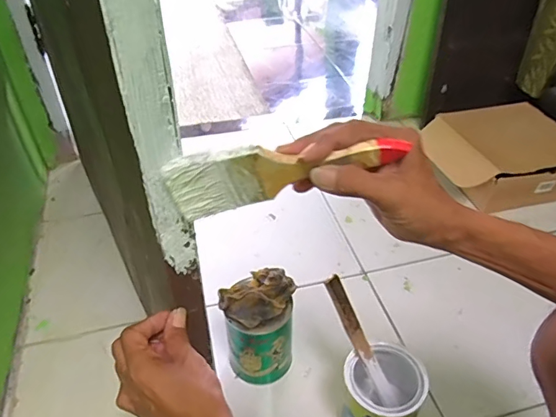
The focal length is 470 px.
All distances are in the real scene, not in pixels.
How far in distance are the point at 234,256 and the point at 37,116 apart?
570mm

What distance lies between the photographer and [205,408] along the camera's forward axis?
1.231 feet

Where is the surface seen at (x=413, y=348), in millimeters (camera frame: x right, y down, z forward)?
(225, 233, 776)

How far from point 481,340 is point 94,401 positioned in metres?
0.624

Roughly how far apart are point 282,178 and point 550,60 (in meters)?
1.029

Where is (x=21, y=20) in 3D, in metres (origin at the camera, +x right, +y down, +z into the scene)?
(-0.526, -0.385, 0.958)

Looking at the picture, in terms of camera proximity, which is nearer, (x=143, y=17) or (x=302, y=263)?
(x=143, y=17)

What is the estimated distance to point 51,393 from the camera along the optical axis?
70.7 cm

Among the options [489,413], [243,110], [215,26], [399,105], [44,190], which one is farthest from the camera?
[215,26]

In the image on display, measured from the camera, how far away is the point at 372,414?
563 millimetres

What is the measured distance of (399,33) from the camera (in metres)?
1.141

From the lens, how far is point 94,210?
99.9 cm

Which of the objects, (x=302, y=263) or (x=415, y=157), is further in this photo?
(x=302, y=263)

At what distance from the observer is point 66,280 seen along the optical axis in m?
0.868

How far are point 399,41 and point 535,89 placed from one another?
35.1 centimetres

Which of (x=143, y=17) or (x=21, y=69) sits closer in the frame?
(x=143, y=17)

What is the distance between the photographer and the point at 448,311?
0.818 m

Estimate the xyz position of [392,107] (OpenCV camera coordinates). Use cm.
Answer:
(31.0, -27.3, 126.4)

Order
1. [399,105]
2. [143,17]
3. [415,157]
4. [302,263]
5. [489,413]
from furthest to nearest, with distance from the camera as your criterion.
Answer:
1. [399,105]
2. [302,263]
3. [489,413]
4. [415,157]
5. [143,17]

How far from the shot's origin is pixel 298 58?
1706 millimetres

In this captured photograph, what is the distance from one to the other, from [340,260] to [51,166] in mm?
745

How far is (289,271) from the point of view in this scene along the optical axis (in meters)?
0.927

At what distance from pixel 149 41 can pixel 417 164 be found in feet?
0.679
